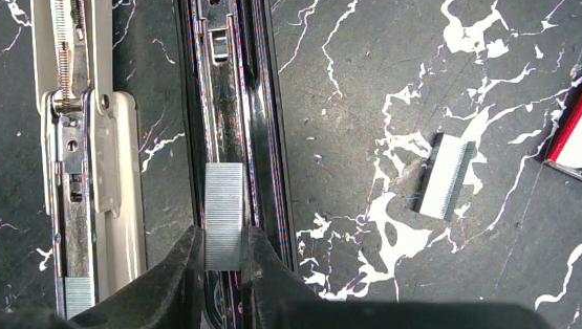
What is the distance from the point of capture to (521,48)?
7.23 inches

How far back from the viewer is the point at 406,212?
0.612ft

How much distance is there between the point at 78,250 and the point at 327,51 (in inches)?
4.85

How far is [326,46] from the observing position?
0.184 metres

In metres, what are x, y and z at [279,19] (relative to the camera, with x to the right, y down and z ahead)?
(-0.005, -0.058, 0.184)

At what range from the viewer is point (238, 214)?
0.473 feet

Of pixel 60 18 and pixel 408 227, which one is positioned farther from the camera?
pixel 408 227

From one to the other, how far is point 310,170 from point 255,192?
0.036 meters

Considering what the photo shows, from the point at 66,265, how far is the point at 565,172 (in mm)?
193

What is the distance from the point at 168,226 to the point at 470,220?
4.83 inches

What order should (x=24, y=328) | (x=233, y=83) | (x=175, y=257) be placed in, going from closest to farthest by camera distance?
(x=24, y=328) < (x=175, y=257) < (x=233, y=83)

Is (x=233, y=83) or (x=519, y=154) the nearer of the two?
(x=233, y=83)

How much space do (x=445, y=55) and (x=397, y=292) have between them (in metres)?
0.096

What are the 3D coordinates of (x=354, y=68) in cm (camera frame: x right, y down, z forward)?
(2.5, -3.8, 18.5)

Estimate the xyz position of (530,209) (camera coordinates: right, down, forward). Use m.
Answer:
(0.093, 0.018, 0.186)

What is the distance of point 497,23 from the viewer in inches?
7.22

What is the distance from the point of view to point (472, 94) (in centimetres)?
18.5

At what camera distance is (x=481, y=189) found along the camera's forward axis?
186 millimetres

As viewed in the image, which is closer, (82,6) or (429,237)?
(82,6)

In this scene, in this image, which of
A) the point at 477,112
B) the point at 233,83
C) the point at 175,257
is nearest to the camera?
the point at 175,257

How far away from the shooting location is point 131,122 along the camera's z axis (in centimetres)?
18.0

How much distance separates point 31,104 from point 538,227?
0.703ft

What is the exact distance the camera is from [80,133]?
161mm
